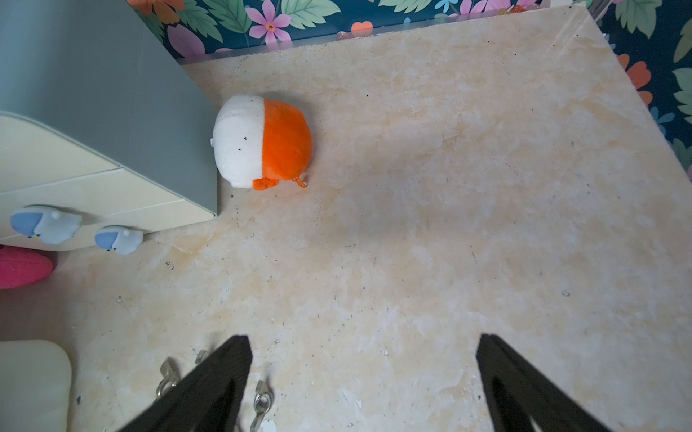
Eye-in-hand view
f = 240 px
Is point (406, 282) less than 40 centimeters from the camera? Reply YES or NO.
YES
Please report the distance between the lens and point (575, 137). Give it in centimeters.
Somewhere near 28.0 centimeters.
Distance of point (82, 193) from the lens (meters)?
Roughly 0.177 meters from the viewpoint.
